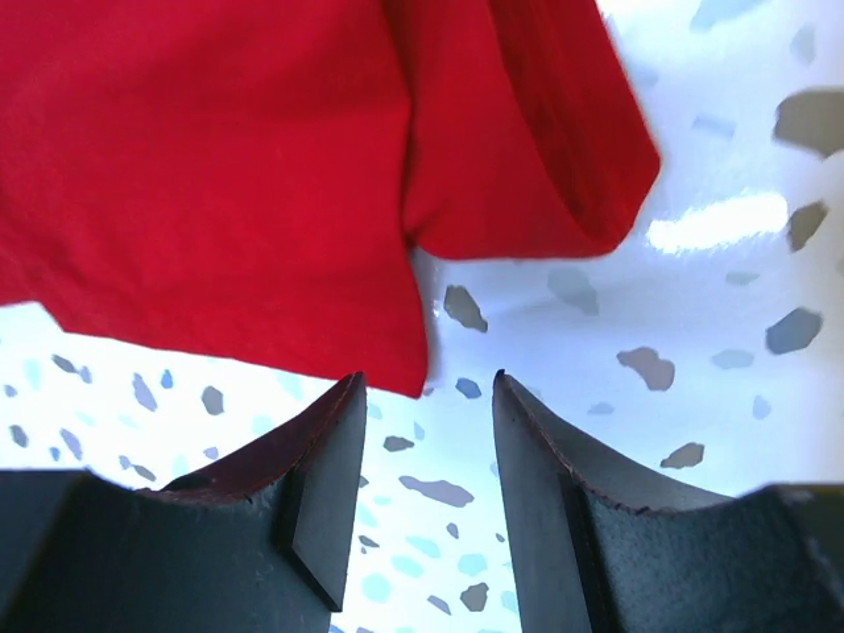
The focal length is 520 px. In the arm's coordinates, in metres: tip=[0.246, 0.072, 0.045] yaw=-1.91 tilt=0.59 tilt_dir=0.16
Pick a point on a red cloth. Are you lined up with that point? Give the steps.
Red cloth: pixel (227, 170)
Where the gripper would land: (460, 340)
Gap right in the picture ≈ -0.080 m
Gap up in the picture ≈ 0.056 m
Picture right, in the arm's axes = (cos(yaw), sin(yaw)) = (cos(-1.91), sin(-1.91)) = (-0.333, -0.943)
Picture up, in the arm's axes = (-sin(yaw), cos(yaw)) = (0.943, -0.333)
Move = gap right * picture right + gap up * picture up = -0.080 * (-0.333, -0.943) + 0.056 * (0.943, -0.333) = (0.079, 0.057) m
Target = tip + move = (0.246, 0.072) + (0.079, 0.057) = (0.325, 0.129) m
Distance to move = sqrt(0.079^2 + 0.057^2) = 0.097 m
Lined up (within 0.02 m)? 0.097 >= 0.02, so no
